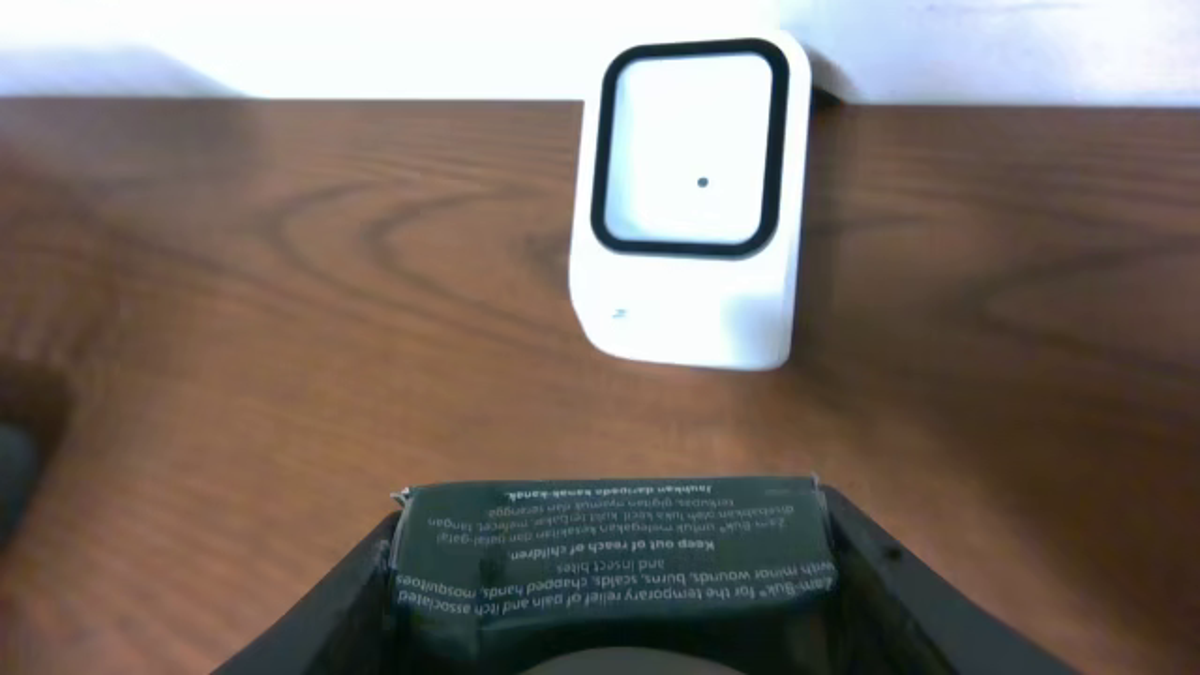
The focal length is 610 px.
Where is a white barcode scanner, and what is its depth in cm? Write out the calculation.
Pixel: (689, 190)
Edges: (577, 187), (801, 204)
Size in pixels = √((801 − 577)² + (204 − 187)²) = 225 px
Actual size ≈ 8.5 cm
Depth = focal length × actual size / size in pixels = 610 × 8.5 / 225 = 23.0 cm
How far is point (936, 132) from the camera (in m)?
0.29
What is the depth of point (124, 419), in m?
0.35
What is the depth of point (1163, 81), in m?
0.23
